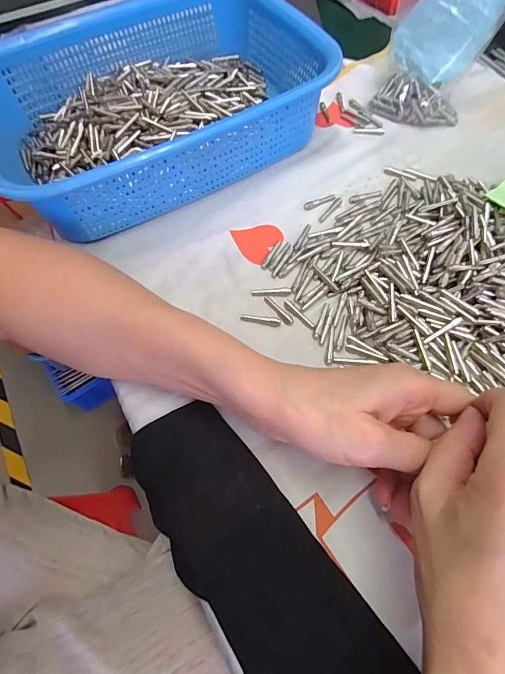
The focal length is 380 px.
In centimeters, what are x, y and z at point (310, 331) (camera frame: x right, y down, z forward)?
(4.3, -0.4, 27.0)

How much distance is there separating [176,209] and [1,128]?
18.6 cm

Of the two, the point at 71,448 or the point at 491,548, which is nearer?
the point at 491,548

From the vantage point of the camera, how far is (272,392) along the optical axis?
7.48 inches

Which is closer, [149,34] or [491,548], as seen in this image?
[491,548]

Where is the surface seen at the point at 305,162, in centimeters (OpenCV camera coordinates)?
(5.0, -15.8, 34.5)

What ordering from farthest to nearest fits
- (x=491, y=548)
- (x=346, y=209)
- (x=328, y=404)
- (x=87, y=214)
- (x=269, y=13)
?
1. (x=269, y=13)
2. (x=346, y=209)
3. (x=87, y=214)
4. (x=328, y=404)
5. (x=491, y=548)

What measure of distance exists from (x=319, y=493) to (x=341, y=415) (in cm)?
6.9

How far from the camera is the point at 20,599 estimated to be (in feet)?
1.168

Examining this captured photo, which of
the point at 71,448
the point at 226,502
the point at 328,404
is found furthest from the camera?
the point at 71,448

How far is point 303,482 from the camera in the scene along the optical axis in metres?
0.225

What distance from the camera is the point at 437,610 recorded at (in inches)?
5.52

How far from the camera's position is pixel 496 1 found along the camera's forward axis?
29.4 centimetres

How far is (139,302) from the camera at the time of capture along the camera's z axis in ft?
0.774

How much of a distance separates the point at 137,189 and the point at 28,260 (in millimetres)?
92

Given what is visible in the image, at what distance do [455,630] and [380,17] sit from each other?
23.10 inches

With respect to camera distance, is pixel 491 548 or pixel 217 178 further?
pixel 217 178

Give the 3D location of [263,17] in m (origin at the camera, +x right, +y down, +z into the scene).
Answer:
(0.013, -0.306, 0.367)

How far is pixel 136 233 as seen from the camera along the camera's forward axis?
0.325 metres

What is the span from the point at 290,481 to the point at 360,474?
0.136 ft

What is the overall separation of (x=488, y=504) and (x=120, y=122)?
38.9 cm

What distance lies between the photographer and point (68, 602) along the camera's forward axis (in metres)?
0.352

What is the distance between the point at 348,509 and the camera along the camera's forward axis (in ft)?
0.712
